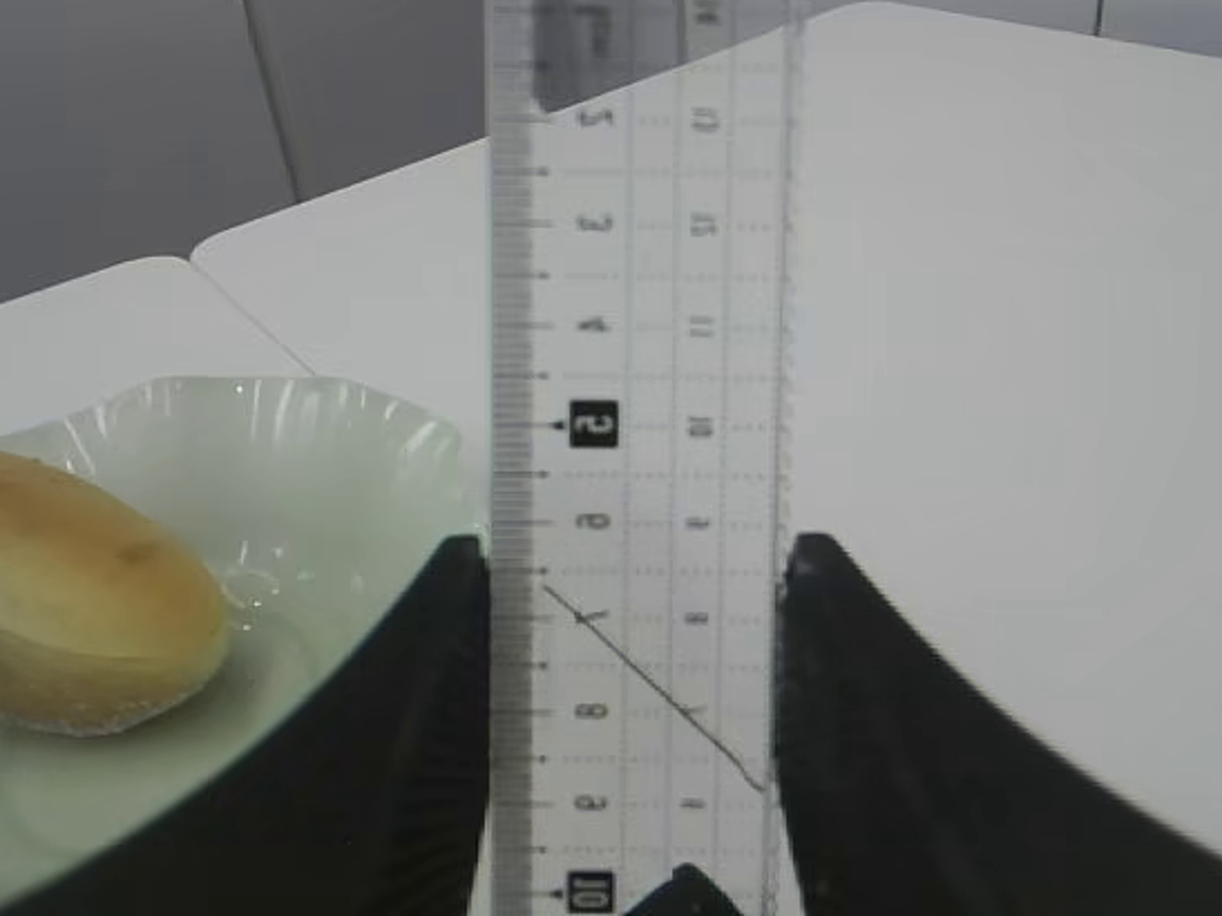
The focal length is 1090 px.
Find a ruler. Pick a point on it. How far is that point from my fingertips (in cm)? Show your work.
Where the fingertips would meet: at (631, 568), depth ≈ 12.1 cm
Ruler: at (637, 356), depth ≈ 10.5 cm
Ahead = object depth - fingertip depth = 10.5 - 12.1 = -1.6 cm
Right of the fingertips ≈ 0.1 cm
Down from the fingertips ≈ -2.4 cm
Distance = √(ahead² + right² + down²) = √((-1.6)² + 0.1² + (-2.4)²) = 2.9 cm
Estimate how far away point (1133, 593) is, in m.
0.342
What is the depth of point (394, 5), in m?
1.082
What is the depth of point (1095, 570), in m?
0.352
